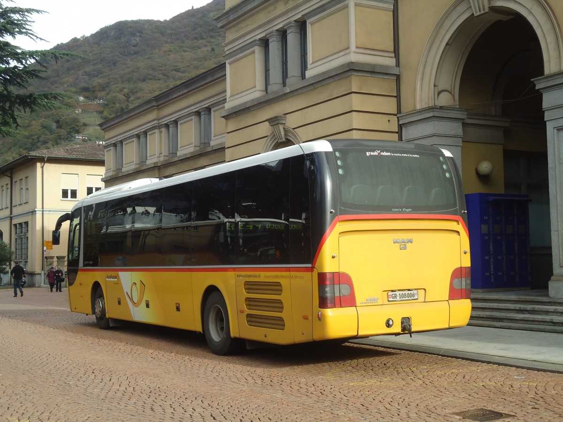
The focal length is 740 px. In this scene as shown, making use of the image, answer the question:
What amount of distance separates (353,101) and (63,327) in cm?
894

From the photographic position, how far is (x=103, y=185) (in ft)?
201

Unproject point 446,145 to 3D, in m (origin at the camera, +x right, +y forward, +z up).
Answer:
(3.98, 17.83, 1.59)

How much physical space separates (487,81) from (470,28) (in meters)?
2.32

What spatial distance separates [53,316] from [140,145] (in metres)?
18.8

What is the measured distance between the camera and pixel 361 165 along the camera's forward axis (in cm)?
1005

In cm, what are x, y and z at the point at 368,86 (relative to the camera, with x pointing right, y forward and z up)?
(218, 1862, 313)

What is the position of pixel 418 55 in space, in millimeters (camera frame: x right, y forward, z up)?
(3389, 18344, 3866)

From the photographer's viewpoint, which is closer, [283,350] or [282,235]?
[282,235]

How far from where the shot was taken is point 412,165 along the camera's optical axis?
34.2ft

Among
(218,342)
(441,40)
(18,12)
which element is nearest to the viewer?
(218,342)

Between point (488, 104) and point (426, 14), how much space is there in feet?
9.63

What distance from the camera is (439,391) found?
8.15 m

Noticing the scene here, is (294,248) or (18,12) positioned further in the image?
(18,12)

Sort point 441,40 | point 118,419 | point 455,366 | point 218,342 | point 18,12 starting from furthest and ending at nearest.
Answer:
1. point 18,12
2. point 441,40
3. point 218,342
4. point 455,366
5. point 118,419

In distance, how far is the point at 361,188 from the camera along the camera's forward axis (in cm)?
1001

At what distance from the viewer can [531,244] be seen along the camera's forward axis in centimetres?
1959

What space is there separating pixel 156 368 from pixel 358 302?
3.04 metres

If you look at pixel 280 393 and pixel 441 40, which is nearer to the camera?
pixel 280 393

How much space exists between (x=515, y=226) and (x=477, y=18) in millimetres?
5167

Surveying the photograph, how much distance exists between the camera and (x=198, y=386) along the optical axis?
8.87 metres

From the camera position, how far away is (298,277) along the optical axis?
996 centimetres

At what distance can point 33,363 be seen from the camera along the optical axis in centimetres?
1119
